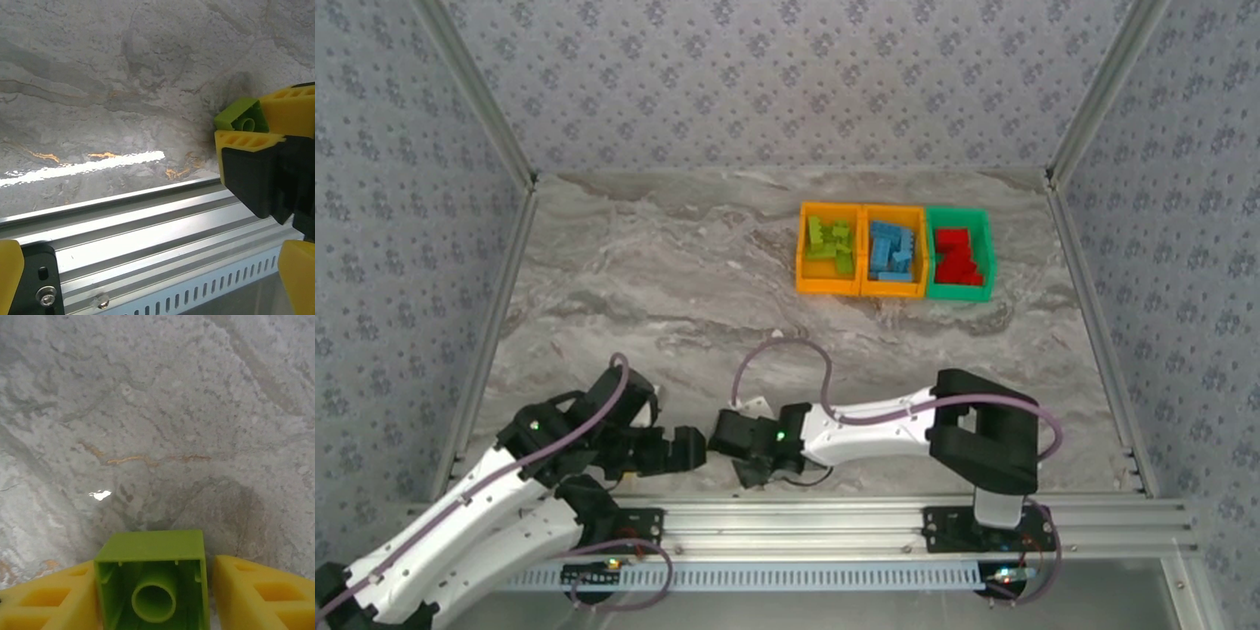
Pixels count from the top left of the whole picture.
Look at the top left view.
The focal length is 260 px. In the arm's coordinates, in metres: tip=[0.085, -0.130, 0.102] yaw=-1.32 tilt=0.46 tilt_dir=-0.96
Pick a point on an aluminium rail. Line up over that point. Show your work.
Aluminium rail: at (149, 220)
Where the gripper would land: (90, 172)
Gap right in the image ≈ 0.046 m
Gap up in the image ≈ -0.050 m
Image right, in the arm's axes = (cos(yaw), sin(yaw)) = (cos(-1.32), sin(-1.32)) = (0.248, -0.969)
Image up, in the arm's axes = (-sin(yaw), cos(yaw)) = (0.969, 0.248)
Move = gap right * image right + gap up * image up = 0.046 * (0.248, -0.969) + (-0.050) * (0.969, 0.248) = (-0.037, -0.057) m
Goal = tip + move = (0.085, -0.130) + (-0.037, -0.057) = (0.048, -0.187) m
Distance to move = sqrt((-0.037)^2 + (-0.057)^2) = 0.068 m
Lined up to begin with (within 0.02 m)? 0.068 >= 0.02, so no
